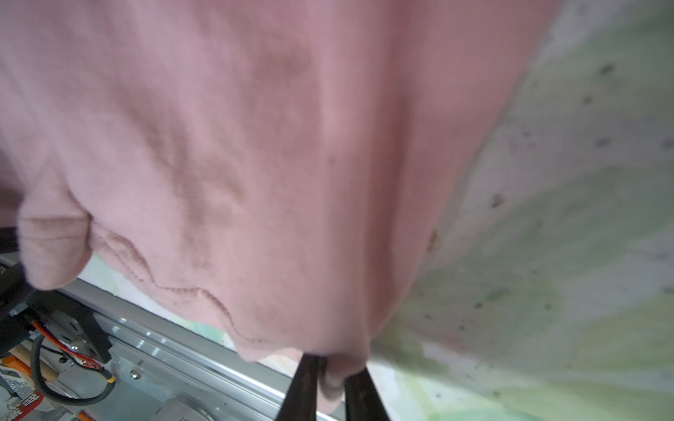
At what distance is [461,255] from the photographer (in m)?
0.063

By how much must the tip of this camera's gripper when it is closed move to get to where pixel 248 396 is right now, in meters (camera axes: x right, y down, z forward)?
(-0.058, 0.068, 0.073)

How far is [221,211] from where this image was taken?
67 mm

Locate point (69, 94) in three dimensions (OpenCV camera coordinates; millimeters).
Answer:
(-71, -32, 64)

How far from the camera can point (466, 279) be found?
0.066m

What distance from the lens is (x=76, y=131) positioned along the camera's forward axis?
0.069m

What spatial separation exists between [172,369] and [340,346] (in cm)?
18.9

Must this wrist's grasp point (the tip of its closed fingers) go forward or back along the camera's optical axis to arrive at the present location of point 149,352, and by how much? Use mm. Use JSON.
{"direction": "forward", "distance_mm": 99}

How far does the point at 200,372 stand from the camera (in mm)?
176

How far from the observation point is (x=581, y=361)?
6.6 centimetres

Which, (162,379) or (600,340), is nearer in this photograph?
(600,340)

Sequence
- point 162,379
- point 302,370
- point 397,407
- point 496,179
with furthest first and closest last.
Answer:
1. point 162,379
2. point 397,407
3. point 302,370
4. point 496,179

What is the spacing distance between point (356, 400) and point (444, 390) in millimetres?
51

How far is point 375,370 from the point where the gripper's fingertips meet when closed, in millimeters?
25

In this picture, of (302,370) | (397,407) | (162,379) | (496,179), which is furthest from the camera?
(162,379)

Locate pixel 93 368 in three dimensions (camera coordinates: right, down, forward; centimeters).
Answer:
(-24.0, 14.0, 23.7)

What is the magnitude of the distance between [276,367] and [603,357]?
140 mm

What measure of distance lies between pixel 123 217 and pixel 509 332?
0.130m

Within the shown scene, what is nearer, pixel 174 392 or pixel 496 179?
pixel 496 179

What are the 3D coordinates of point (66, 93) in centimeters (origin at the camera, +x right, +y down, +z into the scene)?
(-7.2, -3.2, 6.4)

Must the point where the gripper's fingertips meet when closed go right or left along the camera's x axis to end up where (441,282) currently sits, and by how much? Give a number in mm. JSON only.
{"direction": "right", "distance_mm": 34}

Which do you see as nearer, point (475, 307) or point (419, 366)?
point (475, 307)

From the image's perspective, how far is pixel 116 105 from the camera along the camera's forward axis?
0.202 ft

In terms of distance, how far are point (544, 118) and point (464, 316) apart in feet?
0.177

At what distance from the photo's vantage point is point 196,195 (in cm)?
6.6

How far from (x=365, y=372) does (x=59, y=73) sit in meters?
0.117

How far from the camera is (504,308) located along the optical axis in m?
0.066
